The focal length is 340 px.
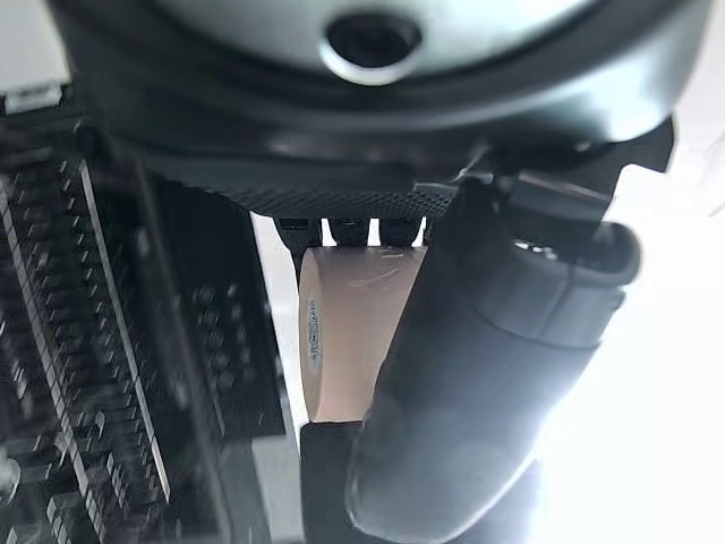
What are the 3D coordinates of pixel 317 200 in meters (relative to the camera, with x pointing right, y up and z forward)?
(-0.016, 0.023, 0.091)

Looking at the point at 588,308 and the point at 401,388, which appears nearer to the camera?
the point at 588,308

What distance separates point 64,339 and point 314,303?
450mm

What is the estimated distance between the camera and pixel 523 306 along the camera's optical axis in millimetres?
64

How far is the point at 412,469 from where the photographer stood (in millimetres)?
83

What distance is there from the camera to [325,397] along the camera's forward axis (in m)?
0.121

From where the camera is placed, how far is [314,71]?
0.159 ft

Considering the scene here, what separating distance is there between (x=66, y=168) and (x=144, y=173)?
9.2cm

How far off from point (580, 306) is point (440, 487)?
0.053 m

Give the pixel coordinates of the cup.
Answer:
[350,329]

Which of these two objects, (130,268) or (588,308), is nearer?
(588,308)

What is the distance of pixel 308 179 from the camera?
6.7cm

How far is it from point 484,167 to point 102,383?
0.524m

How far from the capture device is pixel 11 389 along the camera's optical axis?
40.5cm

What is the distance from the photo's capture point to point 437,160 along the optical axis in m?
0.061

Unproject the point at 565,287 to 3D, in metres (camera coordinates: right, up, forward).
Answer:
(0.033, 0.000, 0.061)

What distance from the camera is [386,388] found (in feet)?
0.290

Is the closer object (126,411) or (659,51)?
(659,51)
